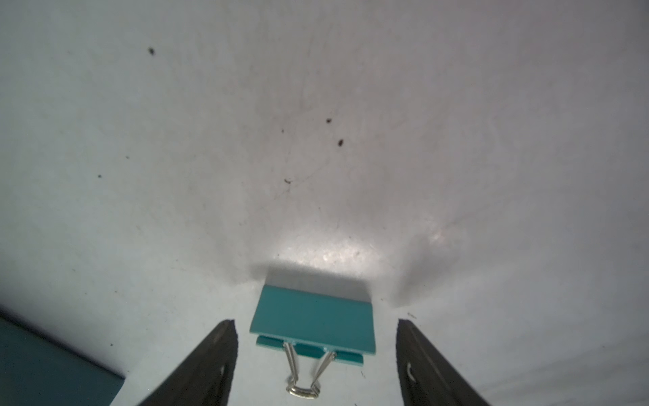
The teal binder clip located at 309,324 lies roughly 0.005 metres from the fingertips.
